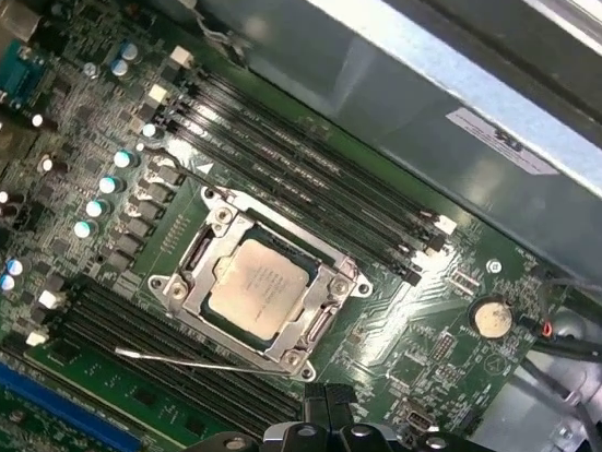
Measure the cpu at (259, 285) to pixel (118, 263), straight line.
7.4cm
nearer the camera? pixel (461, 449) or pixel (275, 268)
Pixel (461, 449)
Estimate the real-world distance between the motherboard at (410, 351) and pixel (461, 78).
19.0cm
